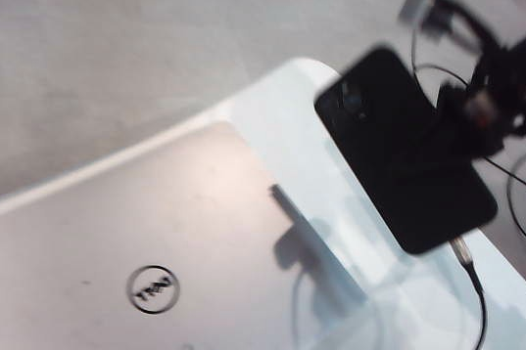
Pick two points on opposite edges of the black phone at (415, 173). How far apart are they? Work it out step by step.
Actual size ≈ 15.6 cm
Opposite edges: (347, 70), (456, 235)
Size in pixels = sqrt((456 - 347)^2 + (235 - 70)^2) = 198 px
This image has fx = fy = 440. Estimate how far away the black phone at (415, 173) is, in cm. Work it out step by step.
Depth = focal length * actual size / size in pixels = 440 * 15.6 / 198 = 34.7 cm
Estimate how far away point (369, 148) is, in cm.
36.6
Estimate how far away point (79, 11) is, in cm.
142.7
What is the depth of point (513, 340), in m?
0.46
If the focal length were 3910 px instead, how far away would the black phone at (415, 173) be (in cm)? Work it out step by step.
Depth = focal length * actual size / size in pixels = 3910 * 15.6 / 198 = 308.1 cm
